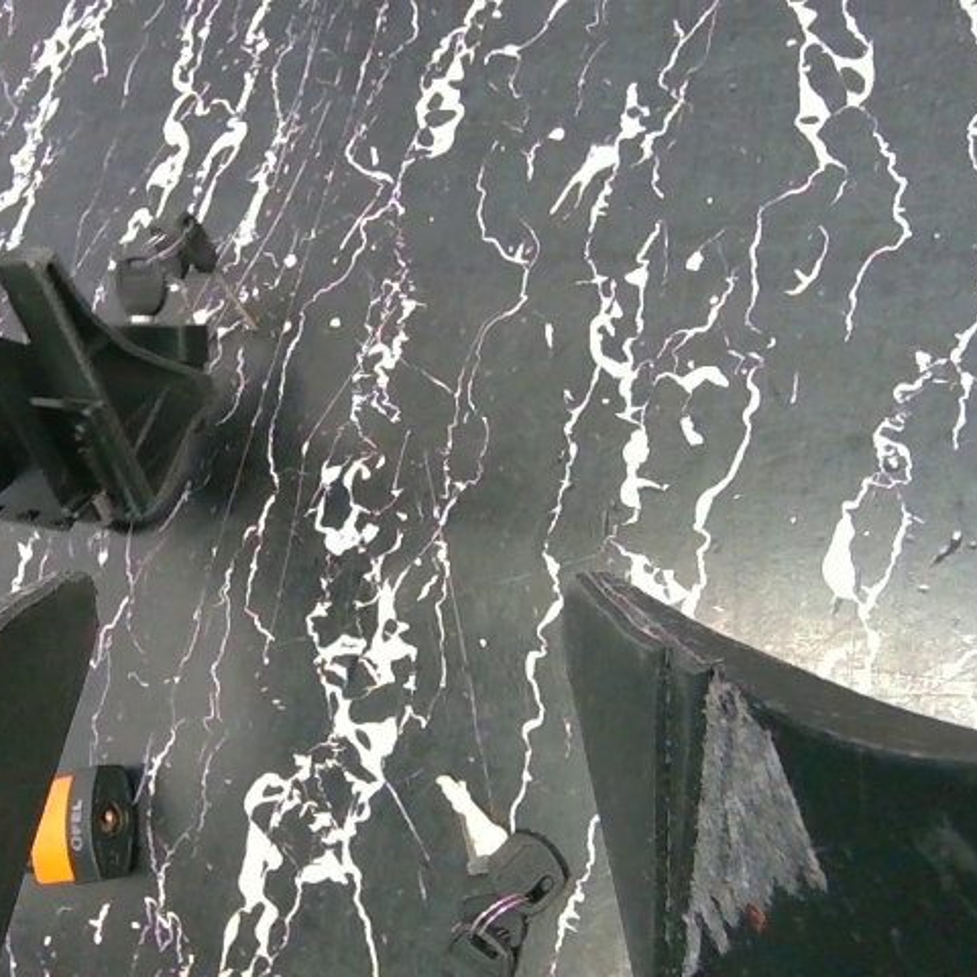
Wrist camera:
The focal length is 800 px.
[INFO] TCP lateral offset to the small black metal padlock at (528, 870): right 0.060 meters
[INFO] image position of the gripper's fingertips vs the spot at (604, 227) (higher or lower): lower
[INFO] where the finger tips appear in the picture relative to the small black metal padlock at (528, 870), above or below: above
